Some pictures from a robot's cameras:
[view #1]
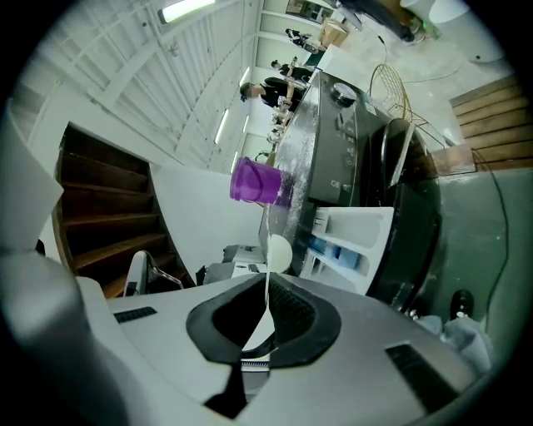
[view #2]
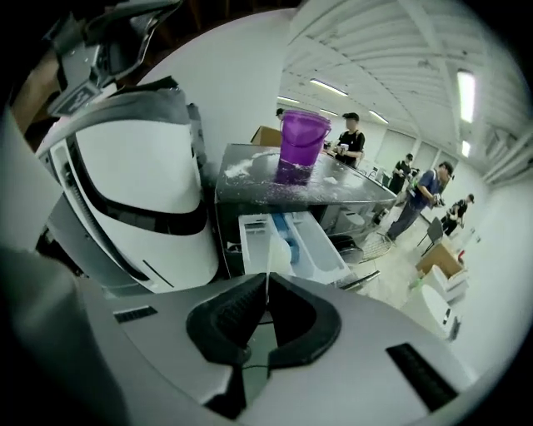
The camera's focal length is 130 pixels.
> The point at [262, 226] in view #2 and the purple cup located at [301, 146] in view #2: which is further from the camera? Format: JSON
{"answer": "purple cup located at [301, 146] in view #2"}
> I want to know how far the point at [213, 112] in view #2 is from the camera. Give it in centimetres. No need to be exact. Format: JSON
{"answer_cm": 108}
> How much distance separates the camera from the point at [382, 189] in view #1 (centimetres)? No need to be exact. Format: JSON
{"answer_cm": 20}
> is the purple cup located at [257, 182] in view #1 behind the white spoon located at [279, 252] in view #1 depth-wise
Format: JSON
{"answer": true}
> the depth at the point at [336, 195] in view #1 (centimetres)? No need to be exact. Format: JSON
{"answer_cm": 21}
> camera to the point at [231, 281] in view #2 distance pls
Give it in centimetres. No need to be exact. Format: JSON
{"answer_cm": 8}
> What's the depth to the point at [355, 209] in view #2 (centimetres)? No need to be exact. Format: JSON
{"answer_cm": 27}
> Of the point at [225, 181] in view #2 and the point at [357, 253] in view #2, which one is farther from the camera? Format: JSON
{"answer": "point at [357, 253] in view #2"}
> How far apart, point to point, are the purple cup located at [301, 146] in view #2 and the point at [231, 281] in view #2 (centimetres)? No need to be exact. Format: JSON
{"answer_cm": 41}
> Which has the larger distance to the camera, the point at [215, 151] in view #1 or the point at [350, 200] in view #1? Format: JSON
{"answer": "point at [215, 151] in view #1"}
